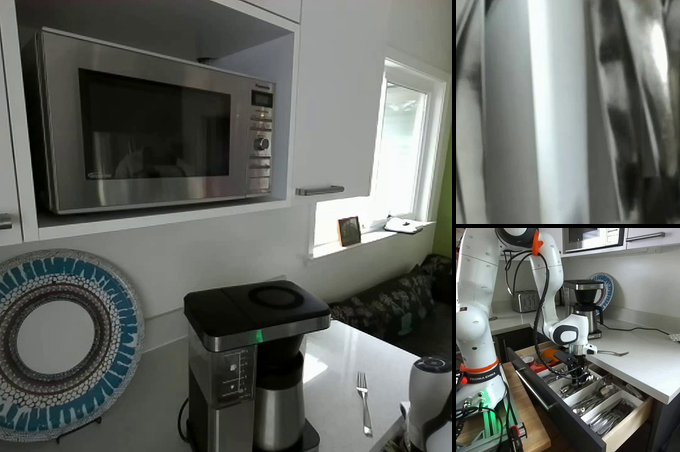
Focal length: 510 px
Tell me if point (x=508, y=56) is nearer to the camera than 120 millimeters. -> no
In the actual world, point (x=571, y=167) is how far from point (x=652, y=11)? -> 60 millimeters
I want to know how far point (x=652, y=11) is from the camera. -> 175 millimeters
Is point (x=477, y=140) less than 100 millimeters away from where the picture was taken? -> no
